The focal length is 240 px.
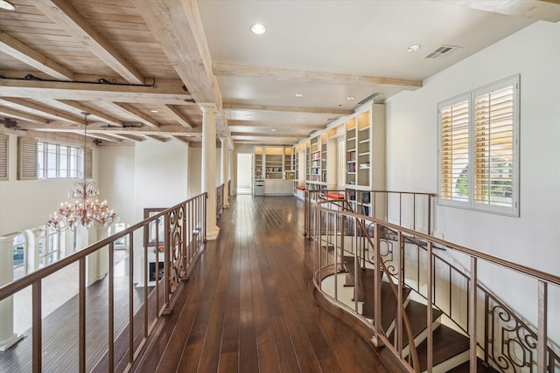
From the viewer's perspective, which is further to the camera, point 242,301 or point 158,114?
point 158,114

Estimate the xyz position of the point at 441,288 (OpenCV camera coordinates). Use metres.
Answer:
(2.82, 1.79, 4.25)

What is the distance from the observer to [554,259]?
265cm

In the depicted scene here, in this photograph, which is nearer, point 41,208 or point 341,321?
point 341,321

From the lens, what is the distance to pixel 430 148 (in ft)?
14.4

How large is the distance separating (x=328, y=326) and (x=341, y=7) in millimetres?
3012

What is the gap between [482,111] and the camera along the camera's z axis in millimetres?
3469

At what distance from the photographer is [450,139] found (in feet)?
13.1

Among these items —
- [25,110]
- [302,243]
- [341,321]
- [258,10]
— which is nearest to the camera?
[341,321]

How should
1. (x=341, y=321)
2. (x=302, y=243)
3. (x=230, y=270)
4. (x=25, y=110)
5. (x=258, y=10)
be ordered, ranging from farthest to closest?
(x=25, y=110)
(x=302, y=243)
(x=230, y=270)
(x=258, y=10)
(x=341, y=321)

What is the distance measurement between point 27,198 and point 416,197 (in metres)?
10.2

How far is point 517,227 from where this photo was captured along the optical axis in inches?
118

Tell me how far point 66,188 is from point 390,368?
11.1 meters

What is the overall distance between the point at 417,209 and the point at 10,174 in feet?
32.8

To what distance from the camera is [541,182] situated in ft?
9.04

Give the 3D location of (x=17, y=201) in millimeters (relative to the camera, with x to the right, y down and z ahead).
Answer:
(-7231, 410, 6727)

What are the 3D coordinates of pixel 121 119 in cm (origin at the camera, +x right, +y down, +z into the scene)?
(-424, -180, 651)

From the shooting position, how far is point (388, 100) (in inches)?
218

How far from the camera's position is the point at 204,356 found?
164 cm

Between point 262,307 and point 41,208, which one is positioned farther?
point 41,208

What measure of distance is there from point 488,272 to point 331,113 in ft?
15.2

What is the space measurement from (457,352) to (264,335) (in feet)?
8.55

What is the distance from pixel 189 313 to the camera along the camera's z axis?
2.16 m
